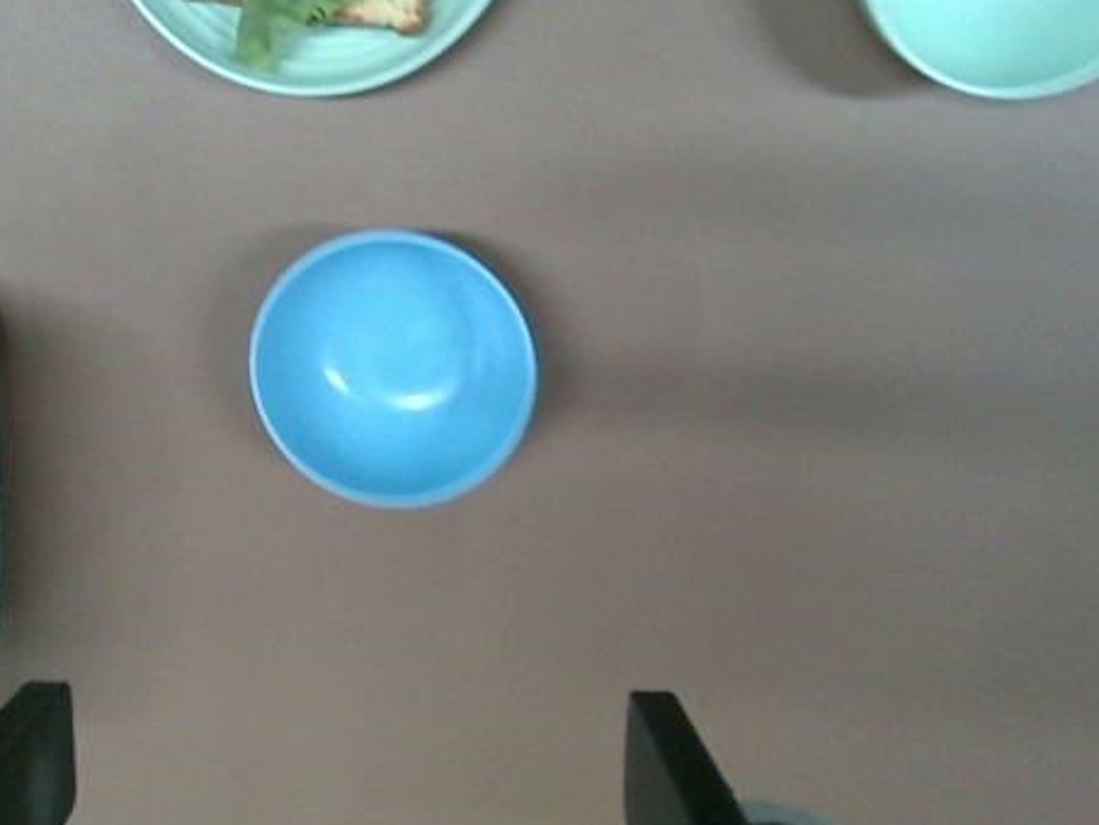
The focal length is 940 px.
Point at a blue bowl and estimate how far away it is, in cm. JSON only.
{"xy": [394, 362], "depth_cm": 48.4}
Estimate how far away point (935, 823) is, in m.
0.566
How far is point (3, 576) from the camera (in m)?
0.557
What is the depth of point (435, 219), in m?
0.474
